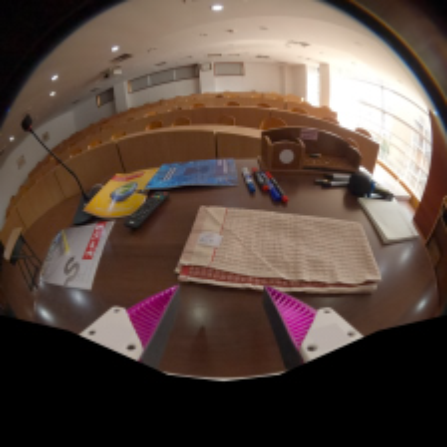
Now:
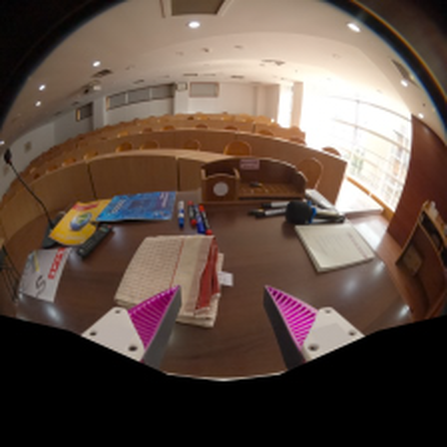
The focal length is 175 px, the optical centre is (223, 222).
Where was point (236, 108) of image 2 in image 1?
[264, 87]
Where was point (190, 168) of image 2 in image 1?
[229, 142]
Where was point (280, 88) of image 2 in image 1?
[306, 69]
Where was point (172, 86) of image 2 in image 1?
[196, 67]
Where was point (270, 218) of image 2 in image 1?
[334, 189]
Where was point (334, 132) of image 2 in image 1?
[363, 114]
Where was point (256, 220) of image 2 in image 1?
[322, 190]
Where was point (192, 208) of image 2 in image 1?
[260, 174]
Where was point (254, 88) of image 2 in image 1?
[280, 68]
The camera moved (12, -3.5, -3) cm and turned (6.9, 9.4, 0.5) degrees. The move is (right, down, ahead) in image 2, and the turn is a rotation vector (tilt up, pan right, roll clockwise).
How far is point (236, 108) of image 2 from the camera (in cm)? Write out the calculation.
In image 1: (264, 87)
Lens distortion: too large to triangulate
Depth ≈ 592.4 cm
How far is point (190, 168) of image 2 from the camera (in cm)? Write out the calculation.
In image 1: (229, 142)
Lens distortion: too large to triangulate
Depth ≈ 171.8 cm
